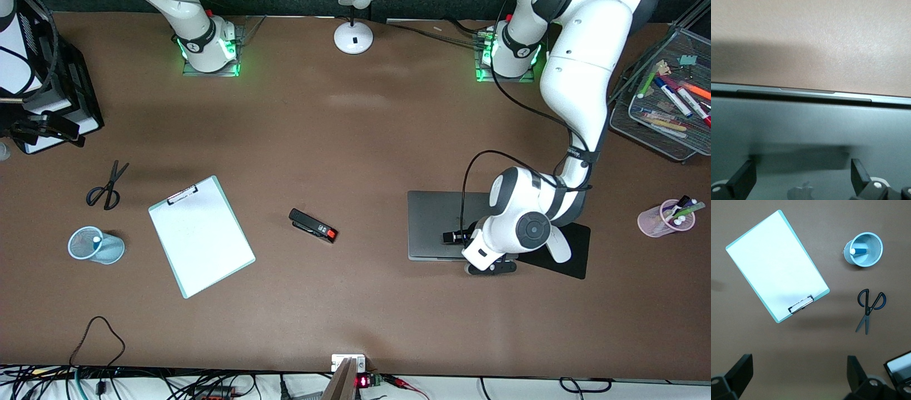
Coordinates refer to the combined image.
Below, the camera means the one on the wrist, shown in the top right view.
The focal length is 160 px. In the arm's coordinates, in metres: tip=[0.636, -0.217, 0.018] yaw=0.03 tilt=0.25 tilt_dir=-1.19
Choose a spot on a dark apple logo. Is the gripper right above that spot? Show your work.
Dark apple logo: pixel (802, 193)
Where the gripper would land: (804, 162)
Gap right in the image ≈ -0.003 m
Gap up in the image ≈ -0.037 m
Image right, in the arm's axes = (cos(yaw), sin(yaw)) = (cos(0.03), sin(0.03)) = (1.000, 0.030)
Image up, in the arm's axes = (-sin(yaw), cos(yaw)) = (-0.030, 1.000)
Move = gap right × image right + gap up × image up = -0.003 × (1.000, 0.030) + (-0.037) × (-0.030, 1.000) = (-0.002, -0.037) m
Goal = tip + move = (0.636, -0.217) + (-0.002, -0.037) = (0.634, -0.254) m
Length of the move = √((-0.002)² + (-0.037)²) = 0.037 m
Lined up (within 0.02 m)? 0.037 ≥ 0.02, so no
